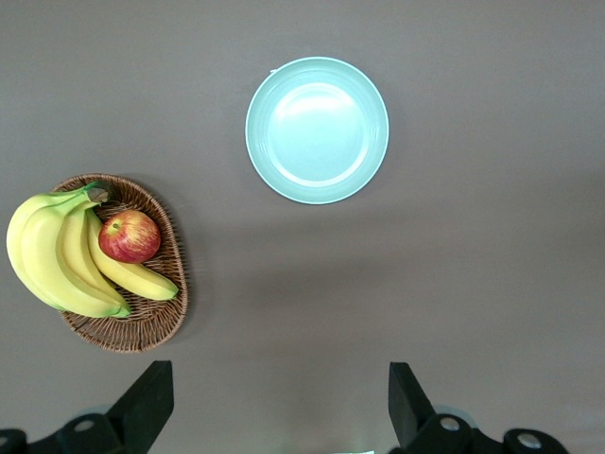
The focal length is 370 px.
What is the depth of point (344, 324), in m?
0.594
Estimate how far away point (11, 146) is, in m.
0.527
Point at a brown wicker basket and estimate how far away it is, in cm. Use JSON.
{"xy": [154, 321], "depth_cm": 58.1}
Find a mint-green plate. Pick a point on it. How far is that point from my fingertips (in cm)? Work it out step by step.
Where the fingertips would meet: at (282, 369), depth ≈ 16.4 cm
Mint-green plate: at (318, 118), depth ≈ 51.8 cm
Ahead = object depth - fingertip depth = 51.8 - 16.4 = 35.4 cm
Right of the fingertips ≈ 2.8 cm
Down from the fingertips ≈ -22.1 cm
Total distance = √(ahead² + right² + down²) = √(35.4² + 2.8² + (-22.1)²) = 41.8 cm
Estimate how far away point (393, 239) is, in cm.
56.3
